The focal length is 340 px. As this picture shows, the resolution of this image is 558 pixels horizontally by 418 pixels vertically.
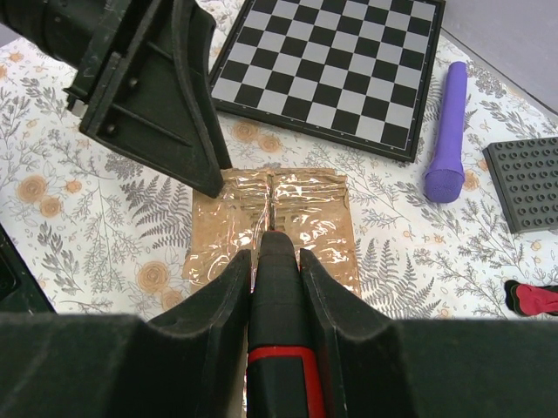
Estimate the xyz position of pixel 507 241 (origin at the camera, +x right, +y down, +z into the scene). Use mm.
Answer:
(302, 38, 448)

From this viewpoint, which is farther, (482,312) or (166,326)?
(482,312)

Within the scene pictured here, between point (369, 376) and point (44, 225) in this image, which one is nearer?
point (369, 376)

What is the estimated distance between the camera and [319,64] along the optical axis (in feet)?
1.68

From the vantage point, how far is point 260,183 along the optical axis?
0.23 metres

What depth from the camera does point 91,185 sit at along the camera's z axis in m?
0.47

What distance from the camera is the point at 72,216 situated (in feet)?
1.48

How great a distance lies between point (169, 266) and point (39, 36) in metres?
0.29

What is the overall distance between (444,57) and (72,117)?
1.917ft

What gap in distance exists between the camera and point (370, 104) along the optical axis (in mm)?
490

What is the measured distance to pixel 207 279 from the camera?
215mm

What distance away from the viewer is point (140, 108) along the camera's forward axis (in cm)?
19.9

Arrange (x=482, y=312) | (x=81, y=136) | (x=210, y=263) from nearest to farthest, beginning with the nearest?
(x=210, y=263), (x=482, y=312), (x=81, y=136)

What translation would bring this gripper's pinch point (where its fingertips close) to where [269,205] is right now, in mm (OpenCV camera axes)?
(-5, -24, 81)

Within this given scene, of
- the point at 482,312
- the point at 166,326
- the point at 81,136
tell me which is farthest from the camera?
the point at 81,136

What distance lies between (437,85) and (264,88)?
0.27 m

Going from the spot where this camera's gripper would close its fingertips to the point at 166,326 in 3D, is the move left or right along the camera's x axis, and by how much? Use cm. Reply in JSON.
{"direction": "left", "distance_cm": 2.2}

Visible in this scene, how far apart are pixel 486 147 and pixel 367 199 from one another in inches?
7.47

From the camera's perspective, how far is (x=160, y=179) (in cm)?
47.0

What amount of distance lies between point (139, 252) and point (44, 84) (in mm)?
320

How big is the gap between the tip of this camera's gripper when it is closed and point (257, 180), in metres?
0.10

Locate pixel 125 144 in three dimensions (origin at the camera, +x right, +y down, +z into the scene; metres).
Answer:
(-0.092, -0.041, 0.204)

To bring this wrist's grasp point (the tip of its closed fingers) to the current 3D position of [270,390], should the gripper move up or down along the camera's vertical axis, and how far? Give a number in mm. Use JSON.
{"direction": "down", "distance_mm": 20}

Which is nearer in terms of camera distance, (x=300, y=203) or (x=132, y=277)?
(x=300, y=203)

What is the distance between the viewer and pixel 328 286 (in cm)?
10.1

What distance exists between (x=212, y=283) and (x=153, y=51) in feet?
0.49

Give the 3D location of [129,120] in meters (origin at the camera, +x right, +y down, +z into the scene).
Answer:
(-0.088, -0.054, 0.201)
